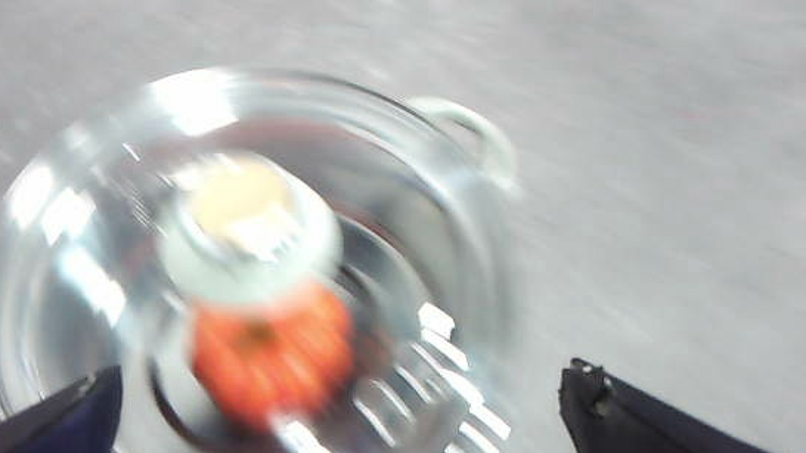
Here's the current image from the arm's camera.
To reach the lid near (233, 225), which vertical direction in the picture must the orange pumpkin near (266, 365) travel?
up
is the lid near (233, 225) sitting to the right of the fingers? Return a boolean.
False
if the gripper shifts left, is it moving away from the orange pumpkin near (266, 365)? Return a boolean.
False
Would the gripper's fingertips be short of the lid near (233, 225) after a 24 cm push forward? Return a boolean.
False
